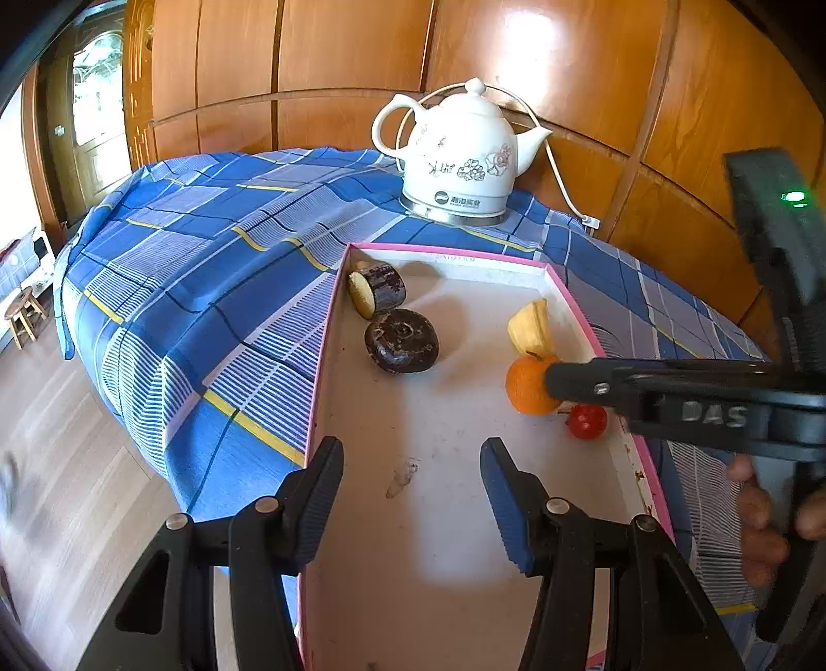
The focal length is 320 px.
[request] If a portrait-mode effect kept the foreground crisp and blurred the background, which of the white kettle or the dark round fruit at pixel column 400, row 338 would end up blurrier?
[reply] the white kettle
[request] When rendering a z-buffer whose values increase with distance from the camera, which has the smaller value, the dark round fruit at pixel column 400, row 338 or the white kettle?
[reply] the dark round fruit
